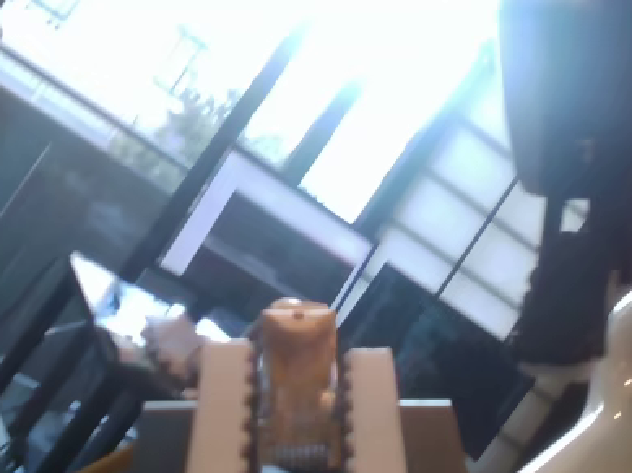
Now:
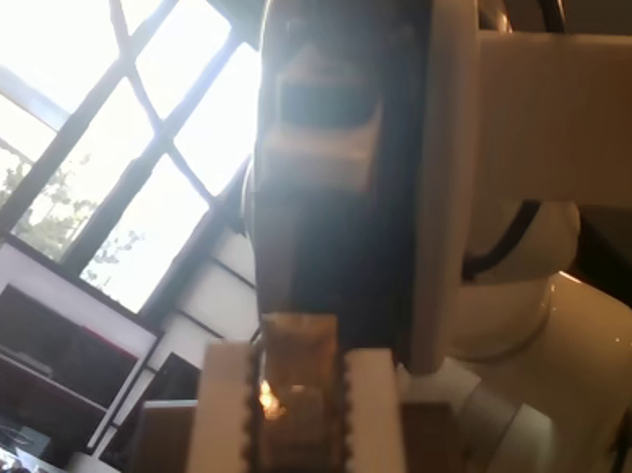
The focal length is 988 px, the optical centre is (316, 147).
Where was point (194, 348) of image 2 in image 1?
[407, 258]
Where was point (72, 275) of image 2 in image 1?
[292, 184]
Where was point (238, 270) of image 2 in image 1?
[451, 181]
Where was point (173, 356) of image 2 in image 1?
[387, 265]
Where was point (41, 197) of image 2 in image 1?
[260, 110]
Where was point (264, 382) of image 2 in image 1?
moved
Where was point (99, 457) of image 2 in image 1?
hidden
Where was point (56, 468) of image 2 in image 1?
hidden
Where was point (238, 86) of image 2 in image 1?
out of view
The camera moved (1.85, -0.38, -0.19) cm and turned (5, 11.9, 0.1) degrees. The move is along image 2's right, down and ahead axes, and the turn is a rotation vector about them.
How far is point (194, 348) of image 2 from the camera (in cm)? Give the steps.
In image 1: (407, 258)
Lens distortion: small
Corrected for the turn = (407, 258) rotated by (-5, -11.9, -0.1) degrees = (201, 347)
Parallax in x = 201 - 194 = 7 px, too small to triangulate
Depth ≈ 251.3 cm
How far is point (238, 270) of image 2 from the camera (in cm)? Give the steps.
In image 1: (451, 181)
Lens distortion: small
Corrected for the turn = (451, 181) rotated by (-5, -11.9, -0.1) degrees = (245, 268)
Parallax in x = 245 - 238 = 7 px, too small to triangulate
Depth ≈ 258.3 cm
